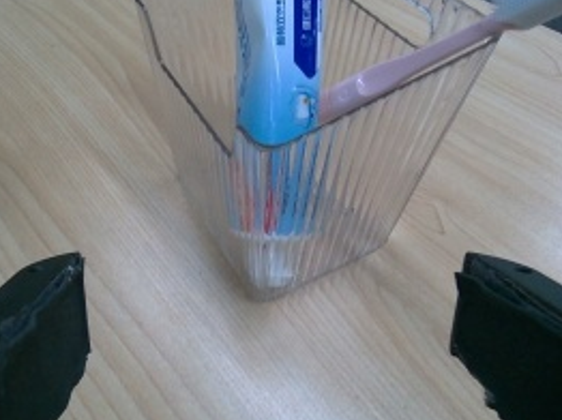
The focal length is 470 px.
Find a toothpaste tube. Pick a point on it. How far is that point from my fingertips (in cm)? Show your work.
Where the fingertips would meet: pixel (265, 277), depth ≈ 11.2 cm
Toothpaste tube: pixel (277, 18), depth ≈ 17.6 cm
Forward = object depth − fingertip depth = 17.6 − 11.2 = 6.4 cm
Right of the fingertips ≈ 1.0 cm
Down from the fingertips ≈ -9.5 cm
Distance = √(forward² + right² + down²) = √(6.4² + 1.0² + (-9.5)²) = 11.5 cm
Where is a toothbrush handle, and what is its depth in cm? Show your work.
Position in the image: (370, 84)
Opposite edges: (319, 109), (496, 21)
Apparent size = √((496 − 319)² + (109 − 21)²) = 198 px
Real size ≈ 7.1 cm
Depth = focal length × real size ÷ apparent size = 470 × 7.1 ÷ 198 = 16.9 cm
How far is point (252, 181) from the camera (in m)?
0.151
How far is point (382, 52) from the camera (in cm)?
19.7
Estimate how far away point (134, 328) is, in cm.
21.9
